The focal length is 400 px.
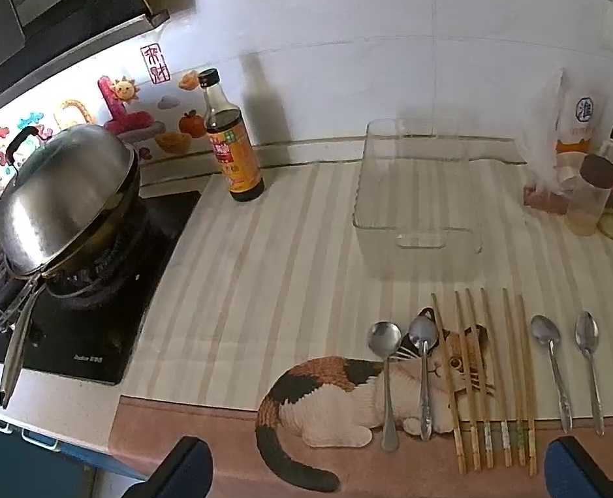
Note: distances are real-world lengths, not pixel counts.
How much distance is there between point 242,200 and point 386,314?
0.294 m

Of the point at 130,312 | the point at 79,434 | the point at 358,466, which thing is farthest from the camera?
the point at 130,312

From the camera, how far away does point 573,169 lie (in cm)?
42.0

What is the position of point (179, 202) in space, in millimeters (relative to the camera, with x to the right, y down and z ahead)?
(-208, -81, 620)

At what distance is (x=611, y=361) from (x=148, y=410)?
0.494 m

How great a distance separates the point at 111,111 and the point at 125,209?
263 mm

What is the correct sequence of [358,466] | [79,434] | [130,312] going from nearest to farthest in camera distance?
[358,466] < [79,434] < [130,312]

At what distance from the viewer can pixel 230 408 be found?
0.360m

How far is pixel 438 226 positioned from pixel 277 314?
224 millimetres

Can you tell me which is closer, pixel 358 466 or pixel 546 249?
pixel 358 466

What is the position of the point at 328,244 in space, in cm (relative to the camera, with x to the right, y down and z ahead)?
(2.6, -0.5, 48.6)

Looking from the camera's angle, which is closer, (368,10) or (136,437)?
(136,437)

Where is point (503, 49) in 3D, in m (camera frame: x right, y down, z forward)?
(0.247, -0.289, 0.447)

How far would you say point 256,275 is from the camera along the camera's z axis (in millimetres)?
476

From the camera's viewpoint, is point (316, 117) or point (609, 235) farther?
point (316, 117)

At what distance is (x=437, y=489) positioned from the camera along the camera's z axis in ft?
0.866

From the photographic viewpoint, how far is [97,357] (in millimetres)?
443

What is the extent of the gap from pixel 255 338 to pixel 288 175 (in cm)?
27.8

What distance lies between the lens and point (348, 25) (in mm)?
485

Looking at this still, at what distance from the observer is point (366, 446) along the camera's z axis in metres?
0.303

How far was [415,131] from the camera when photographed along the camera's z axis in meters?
0.570

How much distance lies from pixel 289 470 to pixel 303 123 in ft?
1.615

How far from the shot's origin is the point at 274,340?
40.7 centimetres
